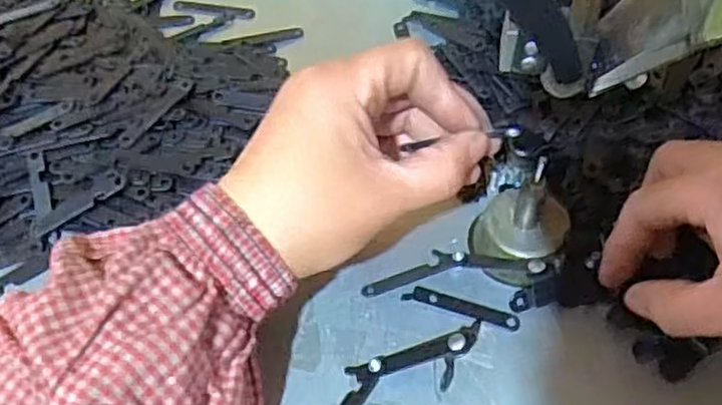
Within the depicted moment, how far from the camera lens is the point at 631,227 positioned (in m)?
0.306

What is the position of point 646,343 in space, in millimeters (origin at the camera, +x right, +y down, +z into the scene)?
(125, 62, 315)

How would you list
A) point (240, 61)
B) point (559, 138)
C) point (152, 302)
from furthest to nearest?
point (240, 61)
point (559, 138)
point (152, 302)

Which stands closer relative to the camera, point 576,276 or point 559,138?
point 576,276

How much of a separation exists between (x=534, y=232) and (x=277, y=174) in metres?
0.131

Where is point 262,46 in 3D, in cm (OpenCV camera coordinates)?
(-6.0, -9.5, 43.6)

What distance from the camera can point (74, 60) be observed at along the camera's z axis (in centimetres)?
41.0

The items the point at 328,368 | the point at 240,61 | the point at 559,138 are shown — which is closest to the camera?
the point at 328,368

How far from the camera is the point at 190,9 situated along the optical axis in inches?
18.04

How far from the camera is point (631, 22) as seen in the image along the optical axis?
241 millimetres

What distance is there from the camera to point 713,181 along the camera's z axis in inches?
10.45

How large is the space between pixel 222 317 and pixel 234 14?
255mm

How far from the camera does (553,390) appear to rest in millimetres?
308

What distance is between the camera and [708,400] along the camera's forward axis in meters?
0.303

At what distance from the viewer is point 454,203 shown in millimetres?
370

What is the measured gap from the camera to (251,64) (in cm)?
41.6

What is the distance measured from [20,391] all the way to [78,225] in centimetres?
13.1

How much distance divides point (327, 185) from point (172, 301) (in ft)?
0.228

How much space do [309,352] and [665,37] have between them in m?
0.193

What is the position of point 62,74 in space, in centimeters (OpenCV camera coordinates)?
(-16.7, -7.2, 40.2)

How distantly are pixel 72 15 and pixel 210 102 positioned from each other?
120 millimetres

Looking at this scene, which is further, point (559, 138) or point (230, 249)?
point (559, 138)

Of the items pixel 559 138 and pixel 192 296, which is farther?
pixel 559 138
